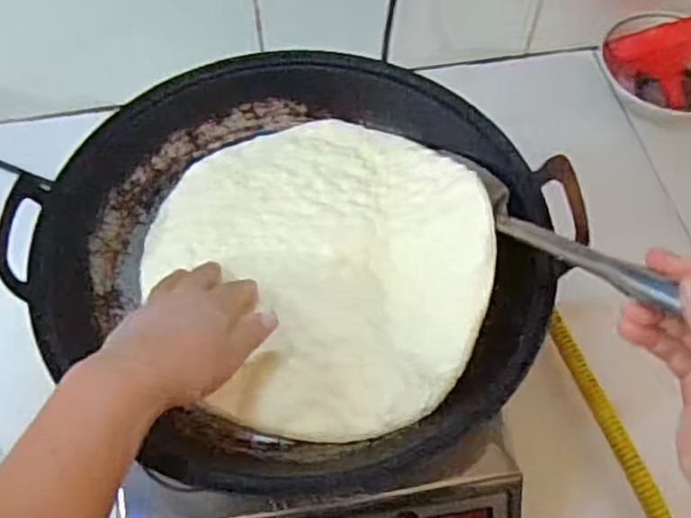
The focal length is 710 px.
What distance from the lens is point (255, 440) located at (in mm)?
491

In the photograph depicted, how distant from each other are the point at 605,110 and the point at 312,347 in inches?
21.06

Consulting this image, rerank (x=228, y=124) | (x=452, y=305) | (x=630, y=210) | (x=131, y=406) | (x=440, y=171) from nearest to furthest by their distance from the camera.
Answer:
(x=131, y=406), (x=452, y=305), (x=440, y=171), (x=228, y=124), (x=630, y=210)

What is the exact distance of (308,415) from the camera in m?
0.493

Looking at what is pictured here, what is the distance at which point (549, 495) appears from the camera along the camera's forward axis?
24.44 inches

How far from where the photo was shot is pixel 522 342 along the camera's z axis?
0.490 meters

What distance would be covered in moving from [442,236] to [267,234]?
0.141 meters

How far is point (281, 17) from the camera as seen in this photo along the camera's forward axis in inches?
30.53

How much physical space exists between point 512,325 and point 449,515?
15.2 centimetres

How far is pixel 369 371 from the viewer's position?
50.0 centimetres

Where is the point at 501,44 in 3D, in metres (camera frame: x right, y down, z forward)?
(0.194, -0.267, 0.879)

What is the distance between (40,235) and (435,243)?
29.1 cm

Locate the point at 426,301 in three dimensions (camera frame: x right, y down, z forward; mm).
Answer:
(58, 31, 506)

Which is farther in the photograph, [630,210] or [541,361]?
[630,210]

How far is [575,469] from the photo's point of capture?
0.617 m

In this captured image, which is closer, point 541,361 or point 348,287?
point 348,287

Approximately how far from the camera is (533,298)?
488 mm

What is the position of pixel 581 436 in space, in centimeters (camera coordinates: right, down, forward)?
(20.8, 15.6, 62.2)

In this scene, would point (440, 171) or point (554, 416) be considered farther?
point (554, 416)

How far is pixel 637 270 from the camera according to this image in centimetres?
40.5

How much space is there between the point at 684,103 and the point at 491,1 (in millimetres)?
260

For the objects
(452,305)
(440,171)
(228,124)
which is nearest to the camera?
(452,305)

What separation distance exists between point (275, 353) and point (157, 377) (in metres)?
0.143
